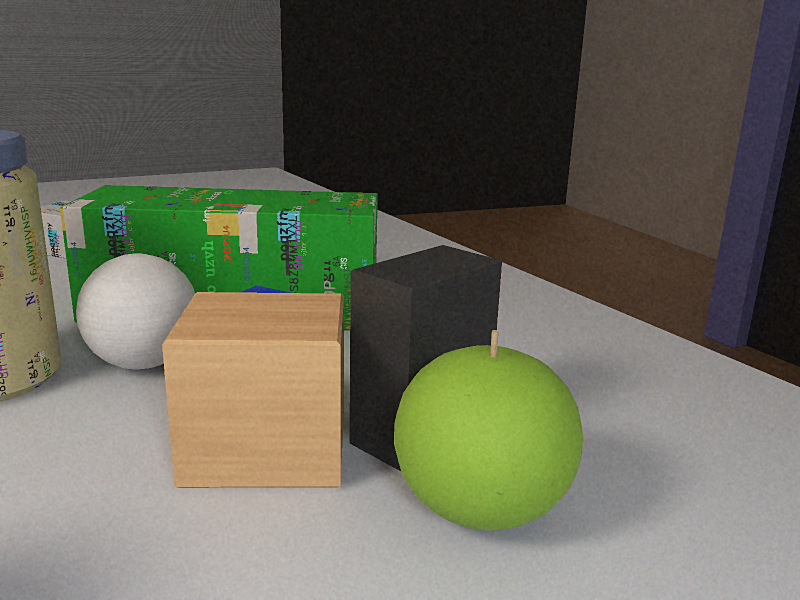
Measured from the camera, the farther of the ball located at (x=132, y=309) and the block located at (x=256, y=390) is the ball.
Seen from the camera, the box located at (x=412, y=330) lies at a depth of 30 centimeters.
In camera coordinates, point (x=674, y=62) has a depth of 317 centimeters.
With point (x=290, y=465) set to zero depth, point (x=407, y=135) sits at 324 centimeters.
